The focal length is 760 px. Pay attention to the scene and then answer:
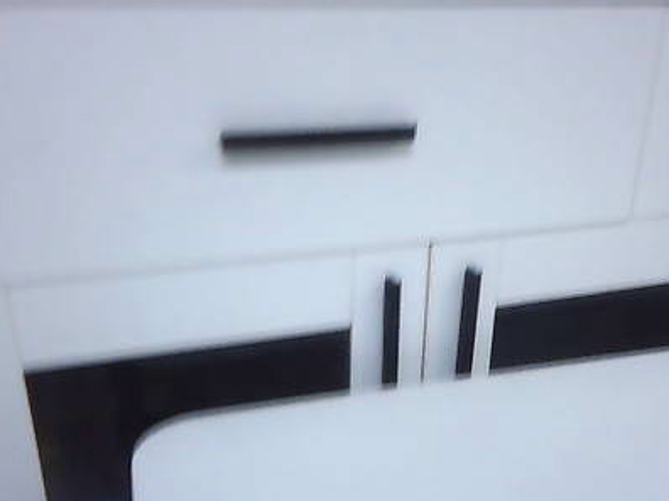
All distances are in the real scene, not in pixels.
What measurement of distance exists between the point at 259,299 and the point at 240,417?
0.10 m

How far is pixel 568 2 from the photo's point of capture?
607 millimetres

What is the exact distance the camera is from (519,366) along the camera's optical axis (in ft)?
2.38

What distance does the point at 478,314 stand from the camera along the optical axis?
2.250ft

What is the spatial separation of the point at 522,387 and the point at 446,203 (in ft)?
0.55

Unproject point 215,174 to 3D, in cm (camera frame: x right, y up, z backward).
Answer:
(-8.7, 5.5, -57.1)

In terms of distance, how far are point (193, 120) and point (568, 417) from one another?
1.192ft

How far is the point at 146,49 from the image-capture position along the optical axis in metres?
0.53

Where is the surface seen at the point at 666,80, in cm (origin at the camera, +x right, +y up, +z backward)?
(28.5, 14.6, -65.7)

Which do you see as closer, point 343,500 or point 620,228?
point 343,500

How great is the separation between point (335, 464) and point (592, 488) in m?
0.18

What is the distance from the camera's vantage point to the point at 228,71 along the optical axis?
550 mm

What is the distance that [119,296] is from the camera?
58.1 centimetres

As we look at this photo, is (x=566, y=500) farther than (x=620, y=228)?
No

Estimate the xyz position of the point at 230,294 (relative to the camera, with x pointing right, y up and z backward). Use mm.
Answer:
(-82, -35, -608)

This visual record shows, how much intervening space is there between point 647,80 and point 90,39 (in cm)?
44.4

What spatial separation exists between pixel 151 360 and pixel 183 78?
0.722 feet

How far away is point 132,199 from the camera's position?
56.0 centimetres

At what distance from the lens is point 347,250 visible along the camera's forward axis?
0.62 m

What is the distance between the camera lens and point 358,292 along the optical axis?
64.2 centimetres
